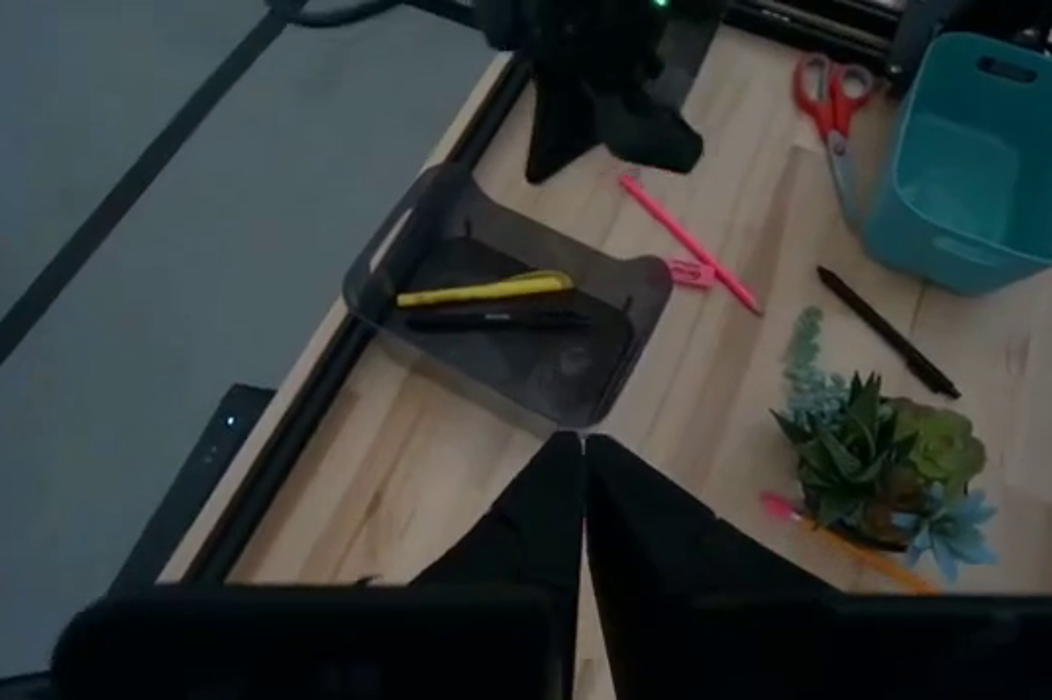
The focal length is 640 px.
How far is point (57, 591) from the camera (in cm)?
116.7
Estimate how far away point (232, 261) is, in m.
1.439
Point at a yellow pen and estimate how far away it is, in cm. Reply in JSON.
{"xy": [536, 283], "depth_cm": 49.8}
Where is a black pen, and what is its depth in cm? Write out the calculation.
Location: (925, 369)
Edges: (822, 267), (954, 399)
Size in pixels = √((954 − 822)² + (399 − 267)²) = 187 px
True size ≈ 14.2 cm
Distance = focal length × true size ÷ size in pixels = 640 × 14.2 ÷ 187 = 48.6 cm
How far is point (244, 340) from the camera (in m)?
1.369
